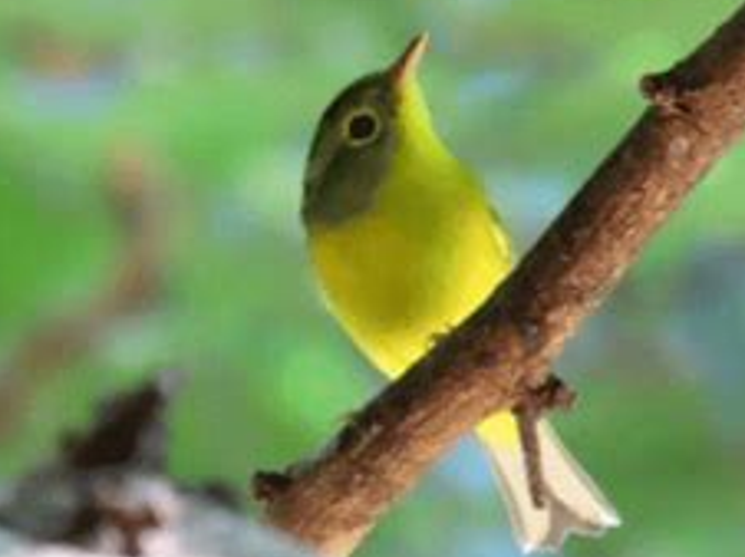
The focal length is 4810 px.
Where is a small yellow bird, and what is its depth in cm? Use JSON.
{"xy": [426, 268], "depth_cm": 90.8}
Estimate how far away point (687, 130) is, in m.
0.692
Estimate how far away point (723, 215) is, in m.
1.240
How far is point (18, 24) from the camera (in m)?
1.322
